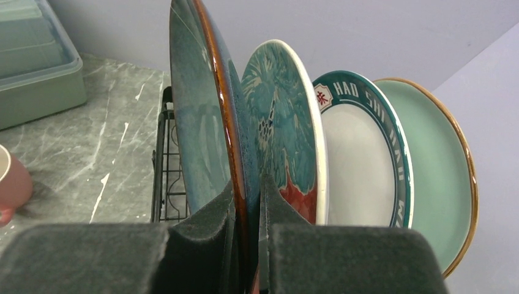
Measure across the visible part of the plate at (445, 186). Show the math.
Actual size ≈ 13.9 cm
Edges: (413, 82), (459, 261)
Size in the image = sqrt((459 - 413)^2 + (261 - 82)^2) = 185 px
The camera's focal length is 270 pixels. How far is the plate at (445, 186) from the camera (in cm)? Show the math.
Depth = focal length * actual size / size in the image = 270 * 13.9 / 185 = 20.3 cm
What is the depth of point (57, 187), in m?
0.444
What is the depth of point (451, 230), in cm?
18.8
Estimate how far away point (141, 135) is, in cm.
53.4
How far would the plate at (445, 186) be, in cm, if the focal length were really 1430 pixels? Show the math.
Depth = focal length * actual size / size in the image = 1430 * 13.9 / 185 = 107.4 cm
